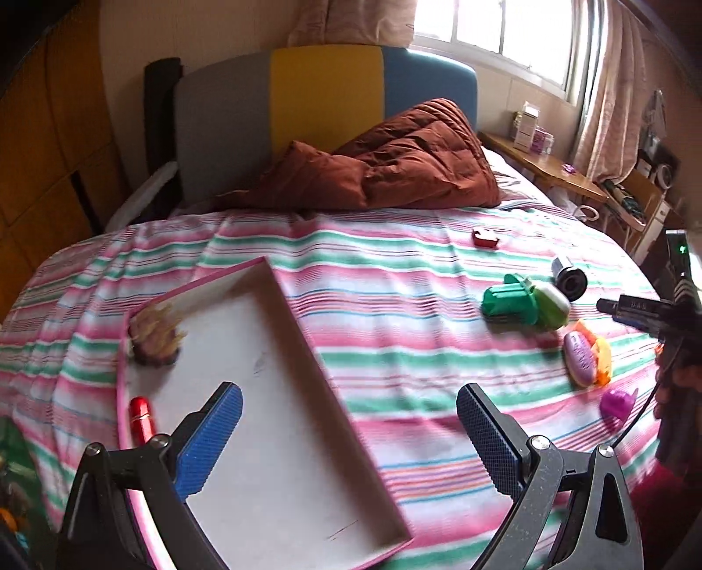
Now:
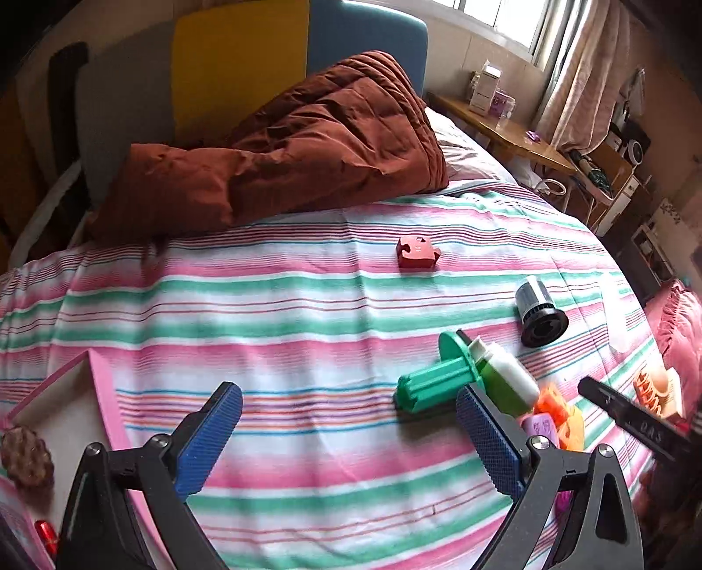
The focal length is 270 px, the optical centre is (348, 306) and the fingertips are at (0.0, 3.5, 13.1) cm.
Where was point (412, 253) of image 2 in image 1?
[481, 236]
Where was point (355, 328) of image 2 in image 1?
[452, 270]
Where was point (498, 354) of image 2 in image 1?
[541, 283]
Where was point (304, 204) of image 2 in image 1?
[409, 203]
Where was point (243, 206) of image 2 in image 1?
[374, 197]
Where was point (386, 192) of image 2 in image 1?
[459, 202]
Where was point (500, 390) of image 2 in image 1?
[545, 303]
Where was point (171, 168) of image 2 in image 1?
[327, 162]
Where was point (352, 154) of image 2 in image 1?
[439, 174]
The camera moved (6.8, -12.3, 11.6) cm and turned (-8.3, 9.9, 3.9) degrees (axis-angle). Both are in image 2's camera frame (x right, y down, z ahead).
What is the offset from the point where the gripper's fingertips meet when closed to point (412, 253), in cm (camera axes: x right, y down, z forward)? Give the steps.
In image 1: (481, 236)
Lens distortion: too large to triangulate
Depth: about 26.9 cm
Right of the camera: about 6.6 cm
Down from the camera: about -5.5 cm
Offset = (right, down, depth) - fingertips = (6.6, -5.5, 26.9) - (0.0, 3.5, 13.1) = (6.6, -9.0, 13.8) cm
Would the fingertips close on that exact spot? no
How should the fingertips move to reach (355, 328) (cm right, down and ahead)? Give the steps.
In image 1: (452, 270)
Lens distortion: small
Without the rotation = (452, 270) rotated by (8.3, -9.9, -3.9) degrees = (400, 226)
Shift in y = 226 - 328 = -102 px
Pixels from centre = 226 - 306 = -80 px
Depth = (focal length * move down - pixels from centre * move ahead) / shift = (270 * (-12.3) - (-80) * 11.6) / (-102) = (-3321 - (-928)) / (-102) = -2393 / (-102) = 23.5 cm
Right of the camera = (x - centre x) * depth / focal length = (355 - 348) * 23.5 / 270 = 0.6 cm
Down from the camera = (y - centre y) * depth / focal length = (328 - 306) * 23.5 / 270 = 1.9 cm
Offset = (right, down, depth) - fingertips = (0.6, 1.9, 23.5) - (0.0, 3.5, 13.1) = (0.6, -1.6, 10.4) cm
Would the fingertips close on that exact spot? no
